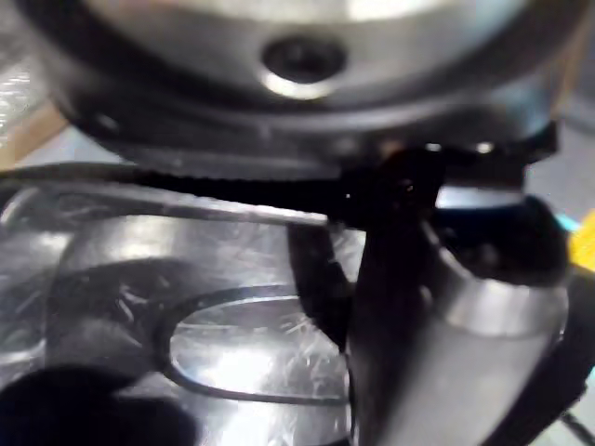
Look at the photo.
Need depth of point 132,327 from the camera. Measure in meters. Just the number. 0.140
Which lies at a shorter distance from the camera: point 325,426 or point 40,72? point 40,72
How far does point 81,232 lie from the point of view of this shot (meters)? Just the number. 0.117
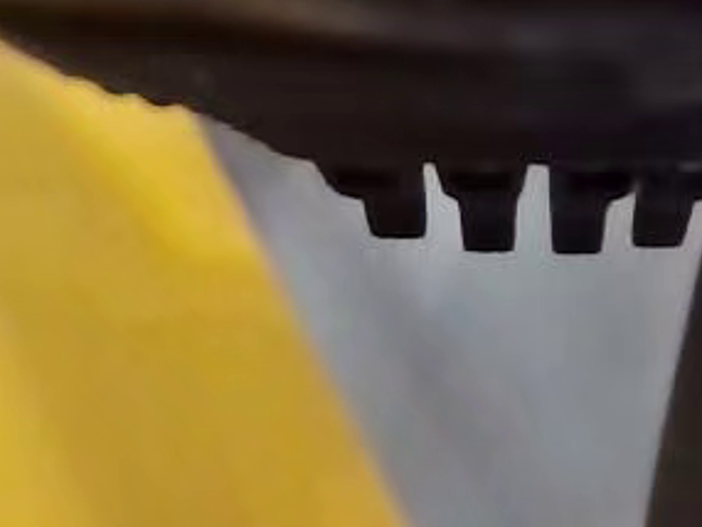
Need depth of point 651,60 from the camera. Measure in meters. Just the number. 0.051
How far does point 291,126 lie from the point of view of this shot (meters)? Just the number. 0.070
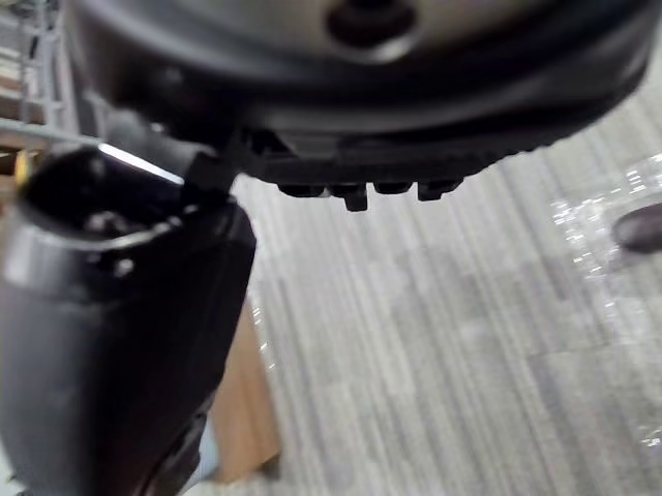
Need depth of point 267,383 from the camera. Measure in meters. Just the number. 0.964
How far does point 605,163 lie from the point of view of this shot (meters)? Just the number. 0.538
